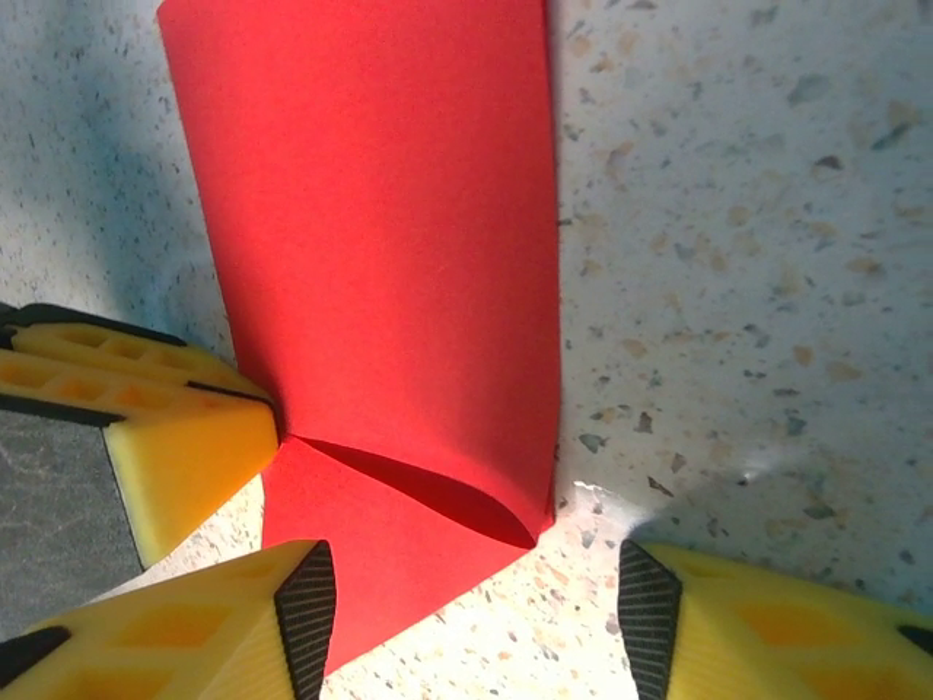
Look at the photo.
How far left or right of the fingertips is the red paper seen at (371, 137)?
left by 1.9 centimeters
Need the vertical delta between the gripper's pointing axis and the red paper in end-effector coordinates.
up by 6.2 centimeters
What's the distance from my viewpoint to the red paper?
10.1 centimeters
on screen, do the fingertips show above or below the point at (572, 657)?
above
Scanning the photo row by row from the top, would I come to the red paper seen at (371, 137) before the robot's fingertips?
yes
